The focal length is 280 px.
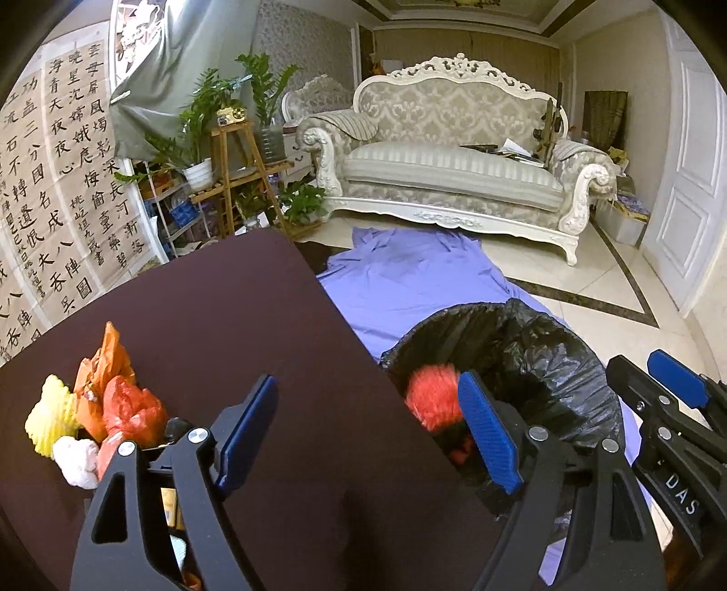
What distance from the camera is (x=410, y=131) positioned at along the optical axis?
66.54 inches

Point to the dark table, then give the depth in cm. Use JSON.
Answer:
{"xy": [218, 318], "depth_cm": 22.0}

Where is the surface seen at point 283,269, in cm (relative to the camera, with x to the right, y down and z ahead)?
(-8.4, -3.7, 27.0)

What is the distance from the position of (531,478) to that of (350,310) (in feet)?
3.482

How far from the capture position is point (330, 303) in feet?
0.748

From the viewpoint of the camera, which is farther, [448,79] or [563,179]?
[448,79]

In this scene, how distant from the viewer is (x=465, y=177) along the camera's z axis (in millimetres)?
1250

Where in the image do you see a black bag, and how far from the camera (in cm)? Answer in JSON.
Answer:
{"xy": [536, 345], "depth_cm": 29.7}

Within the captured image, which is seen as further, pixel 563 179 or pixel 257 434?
pixel 563 179

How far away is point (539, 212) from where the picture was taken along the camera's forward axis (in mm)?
1222

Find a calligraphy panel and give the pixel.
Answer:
(54,190)

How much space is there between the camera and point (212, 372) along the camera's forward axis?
0.580 feet

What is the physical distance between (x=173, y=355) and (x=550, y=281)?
59.51 inches

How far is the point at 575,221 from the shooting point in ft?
3.728

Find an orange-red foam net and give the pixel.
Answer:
[434, 398]

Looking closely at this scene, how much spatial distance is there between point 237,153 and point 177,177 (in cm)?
35.5

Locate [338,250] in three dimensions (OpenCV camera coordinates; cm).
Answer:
(-15.5, -29.5, 146.1)

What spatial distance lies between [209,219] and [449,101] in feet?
5.809

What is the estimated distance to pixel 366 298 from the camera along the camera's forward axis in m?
1.155

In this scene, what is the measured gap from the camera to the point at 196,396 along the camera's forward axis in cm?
16.1
